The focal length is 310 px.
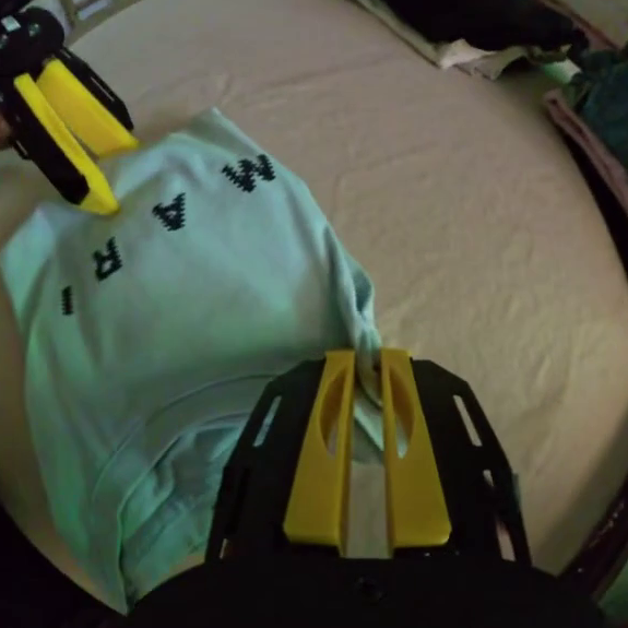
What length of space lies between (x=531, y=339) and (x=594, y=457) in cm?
11.7

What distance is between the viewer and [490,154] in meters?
0.23

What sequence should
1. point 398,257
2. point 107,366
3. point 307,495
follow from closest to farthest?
point 307,495 < point 107,366 < point 398,257

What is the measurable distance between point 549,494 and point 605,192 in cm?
30.8

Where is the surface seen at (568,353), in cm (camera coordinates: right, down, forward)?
(19.1, 2.4, 17.9)

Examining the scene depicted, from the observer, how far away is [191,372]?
15.2 cm

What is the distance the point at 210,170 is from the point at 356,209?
0.315ft

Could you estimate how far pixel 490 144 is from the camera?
232 millimetres

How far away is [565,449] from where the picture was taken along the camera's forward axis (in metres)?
0.16

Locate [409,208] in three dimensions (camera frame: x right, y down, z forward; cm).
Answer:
(6.4, -7.6, 20.4)

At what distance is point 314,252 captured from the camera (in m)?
0.16

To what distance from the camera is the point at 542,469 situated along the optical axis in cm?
15.5

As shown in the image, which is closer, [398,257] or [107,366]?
[107,366]

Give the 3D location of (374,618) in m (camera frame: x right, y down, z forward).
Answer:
(0.008, 0.049, 0.033)

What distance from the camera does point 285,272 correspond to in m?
0.16

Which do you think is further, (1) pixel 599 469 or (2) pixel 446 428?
(1) pixel 599 469

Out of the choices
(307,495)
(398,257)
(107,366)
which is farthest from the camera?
(398,257)

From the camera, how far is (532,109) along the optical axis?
258 mm

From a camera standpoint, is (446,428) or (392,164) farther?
(392,164)

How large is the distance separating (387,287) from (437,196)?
0.09 metres

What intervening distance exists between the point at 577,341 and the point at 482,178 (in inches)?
6.04

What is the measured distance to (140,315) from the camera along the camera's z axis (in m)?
0.15

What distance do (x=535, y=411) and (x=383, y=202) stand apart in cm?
18.0
